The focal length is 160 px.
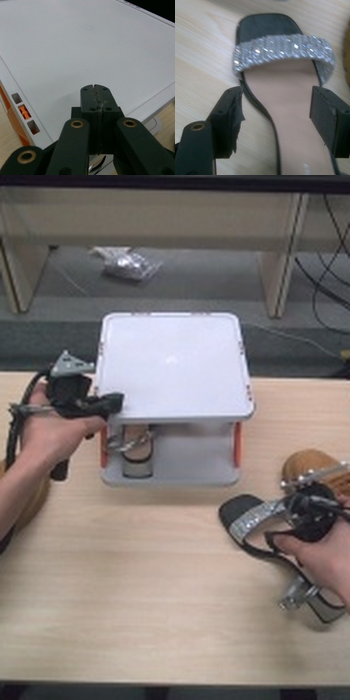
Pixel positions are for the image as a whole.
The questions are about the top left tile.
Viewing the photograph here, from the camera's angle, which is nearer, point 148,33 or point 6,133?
point 148,33

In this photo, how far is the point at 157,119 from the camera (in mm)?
313

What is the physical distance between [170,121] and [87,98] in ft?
0.99

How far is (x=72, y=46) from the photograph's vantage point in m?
0.17

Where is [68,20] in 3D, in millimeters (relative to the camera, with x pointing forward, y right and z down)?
(205, -25, -88)

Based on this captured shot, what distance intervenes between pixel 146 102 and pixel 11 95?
9.1 cm

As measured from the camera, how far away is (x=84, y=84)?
0.12 metres

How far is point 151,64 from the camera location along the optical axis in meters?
0.16

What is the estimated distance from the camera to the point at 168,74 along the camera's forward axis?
151 millimetres

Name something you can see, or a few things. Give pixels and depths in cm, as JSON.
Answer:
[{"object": "rack", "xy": [90, 47], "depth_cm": 16.7}]

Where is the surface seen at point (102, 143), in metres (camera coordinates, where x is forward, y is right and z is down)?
(0.079, 0.007, 0.028)

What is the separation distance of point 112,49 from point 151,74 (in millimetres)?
49

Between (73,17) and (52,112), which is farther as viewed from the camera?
(73,17)

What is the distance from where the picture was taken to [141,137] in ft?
0.20

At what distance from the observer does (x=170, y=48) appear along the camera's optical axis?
185mm

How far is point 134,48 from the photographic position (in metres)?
0.18

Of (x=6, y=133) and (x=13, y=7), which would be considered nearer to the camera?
(x=13, y=7)

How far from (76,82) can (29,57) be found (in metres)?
0.06
